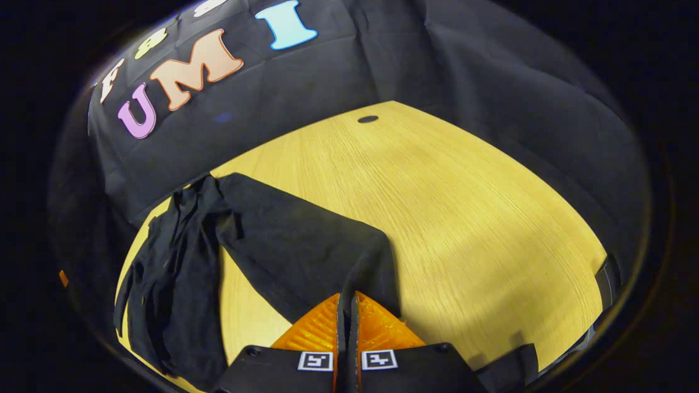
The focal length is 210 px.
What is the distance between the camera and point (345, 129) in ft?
1.629

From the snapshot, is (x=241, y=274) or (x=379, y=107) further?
(x=379, y=107)

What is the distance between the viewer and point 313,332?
0.084m

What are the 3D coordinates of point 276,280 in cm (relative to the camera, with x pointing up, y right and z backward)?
(-9.9, -7.8, -19.4)

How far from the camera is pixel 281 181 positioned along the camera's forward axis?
36.1 centimetres

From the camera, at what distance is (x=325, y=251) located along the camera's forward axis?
21.0 cm

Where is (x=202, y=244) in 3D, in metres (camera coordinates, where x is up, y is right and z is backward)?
(-0.077, -0.238, -0.262)

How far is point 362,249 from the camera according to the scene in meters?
0.196

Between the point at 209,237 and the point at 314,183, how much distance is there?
200 millimetres

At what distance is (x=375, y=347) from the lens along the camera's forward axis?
2.77 inches

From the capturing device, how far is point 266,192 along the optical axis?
338 mm

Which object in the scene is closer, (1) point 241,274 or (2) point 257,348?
(2) point 257,348

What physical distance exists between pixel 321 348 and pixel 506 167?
34.6 centimetres

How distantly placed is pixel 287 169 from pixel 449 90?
0.705 m

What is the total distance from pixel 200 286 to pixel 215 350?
0.109 meters

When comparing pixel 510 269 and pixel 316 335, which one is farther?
pixel 510 269

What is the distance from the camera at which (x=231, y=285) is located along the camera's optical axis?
0.199 metres
